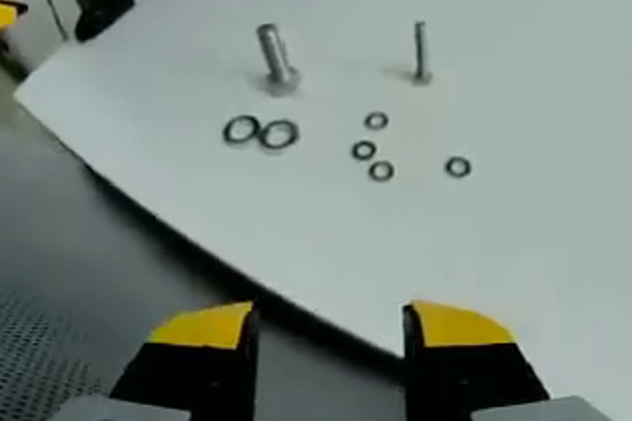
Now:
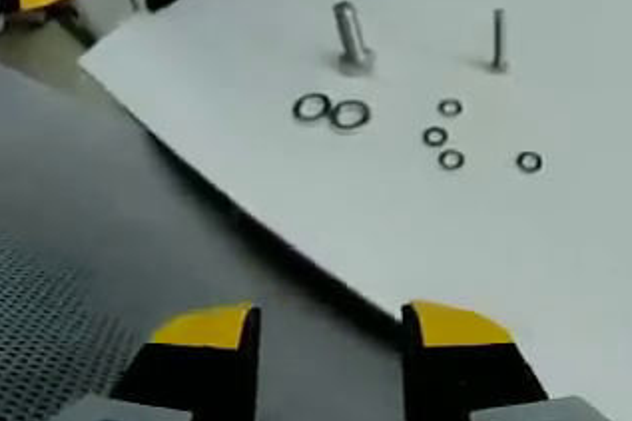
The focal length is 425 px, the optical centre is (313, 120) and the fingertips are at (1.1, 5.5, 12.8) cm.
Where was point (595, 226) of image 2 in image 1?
[530, 222]
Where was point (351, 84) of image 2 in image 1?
[279, 104]
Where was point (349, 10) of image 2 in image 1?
[273, 32]
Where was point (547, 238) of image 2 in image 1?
[483, 238]
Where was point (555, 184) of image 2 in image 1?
[487, 186]
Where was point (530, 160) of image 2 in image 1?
[459, 165]
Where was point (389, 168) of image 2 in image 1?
[319, 185]
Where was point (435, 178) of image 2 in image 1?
[366, 190]
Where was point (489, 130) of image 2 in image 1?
[417, 139]
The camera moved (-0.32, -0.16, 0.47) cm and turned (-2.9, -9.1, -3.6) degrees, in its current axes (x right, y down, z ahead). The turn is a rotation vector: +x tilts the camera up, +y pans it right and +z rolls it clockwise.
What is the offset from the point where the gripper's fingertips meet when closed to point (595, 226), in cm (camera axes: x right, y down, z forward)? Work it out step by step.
Match in image 1: (530, 222)
Lens distortion: too large to triangulate
Depth ≈ 22.9 cm
Right of the camera ≈ 18.6 cm
Down from the camera ≈ 7.0 cm
From the fingertips = (right, down, depth) - fingertips = (18.6, 7.0, 22.9) - (1.1, 5.5, 12.8) = (17.5, 1.5, 10.1) cm
If I closed now, would that point be between the fingertips? no
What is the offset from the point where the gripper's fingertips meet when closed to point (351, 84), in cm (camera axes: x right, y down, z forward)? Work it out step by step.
Match in image 1: (279, 104)
Lens distortion: small
Without the rotation = (279, 104) rotated by (2.9, 9.1, 3.6) degrees = (348, 82)
Disparity in x = 348 - 351 = -3 px, too small to triangulate
Depth ≈ 38.1 cm
Right of the camera = (x - centre x) · depth / focal length = (351 - 313) · 38.1 / 425 = 3.4 cm
Down from the camera = (y - centre y) · depth / focal length = (84 - 120) · 38.1 / 425 = -3.2 cm
From the fingertips = (right, down, depth) - fingertips = (3.4, -3.2, 38.1) - (1.1, 5.5, 12.8) = (2.3, -8.7, 25.3) cm
If I closed now, would that point be between the fingertips? no
